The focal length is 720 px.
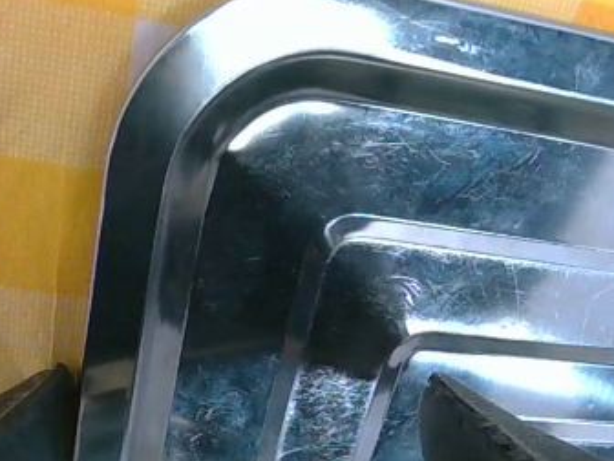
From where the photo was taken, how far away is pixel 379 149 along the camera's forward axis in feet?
0.421

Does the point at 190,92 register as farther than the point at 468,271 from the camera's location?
No

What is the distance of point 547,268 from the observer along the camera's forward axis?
0.146m

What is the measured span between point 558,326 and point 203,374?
74mm

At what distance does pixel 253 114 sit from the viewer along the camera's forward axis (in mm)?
121

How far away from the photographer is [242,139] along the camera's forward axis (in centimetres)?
12.2

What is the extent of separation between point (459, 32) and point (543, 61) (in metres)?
0.016

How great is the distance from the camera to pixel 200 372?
0.137m

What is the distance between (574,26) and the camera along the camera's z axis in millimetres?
128

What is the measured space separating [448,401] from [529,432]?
22 mm

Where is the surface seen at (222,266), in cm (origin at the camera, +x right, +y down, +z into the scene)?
(-1.6, 0.7, 13.0)

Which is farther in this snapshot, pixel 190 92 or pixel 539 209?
pixel 539 209

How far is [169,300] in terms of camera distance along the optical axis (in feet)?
0.427

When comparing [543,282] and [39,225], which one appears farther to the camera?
[543,282]

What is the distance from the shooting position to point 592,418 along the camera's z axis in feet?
0.540

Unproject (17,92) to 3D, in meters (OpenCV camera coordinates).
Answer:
(-0.048, -0.023, 0.117)

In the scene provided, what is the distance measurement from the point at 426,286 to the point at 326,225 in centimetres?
2.5

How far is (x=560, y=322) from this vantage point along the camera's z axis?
152 millimetres

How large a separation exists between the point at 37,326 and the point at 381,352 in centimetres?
6.8

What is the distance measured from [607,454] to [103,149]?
5.28 inches

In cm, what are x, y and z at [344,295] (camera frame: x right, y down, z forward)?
(0.7, 1.3, 13.8)
